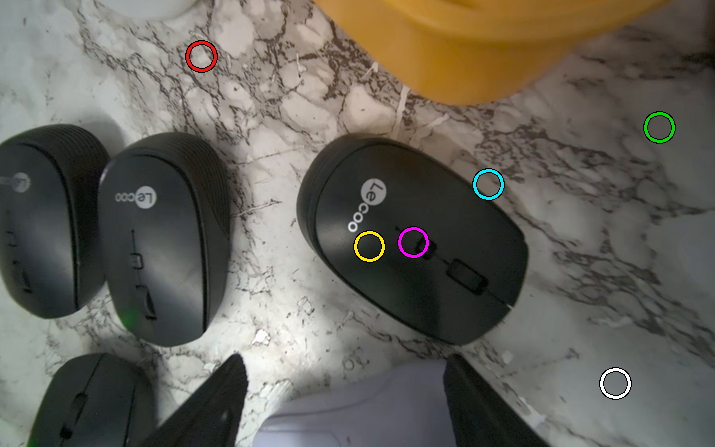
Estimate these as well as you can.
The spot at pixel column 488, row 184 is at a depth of 120 mm.
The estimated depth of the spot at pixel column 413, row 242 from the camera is 96 mm.
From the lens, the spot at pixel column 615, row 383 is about 111 mm away.
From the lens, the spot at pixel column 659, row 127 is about 112 mm away.
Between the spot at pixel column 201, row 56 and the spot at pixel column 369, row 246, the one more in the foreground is the spot at pixel column 369, row 246.
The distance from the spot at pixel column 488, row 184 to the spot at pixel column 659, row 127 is 68 mm.
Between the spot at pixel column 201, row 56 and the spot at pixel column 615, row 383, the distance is 239 mm.
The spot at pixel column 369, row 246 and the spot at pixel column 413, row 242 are 16 mm apart.
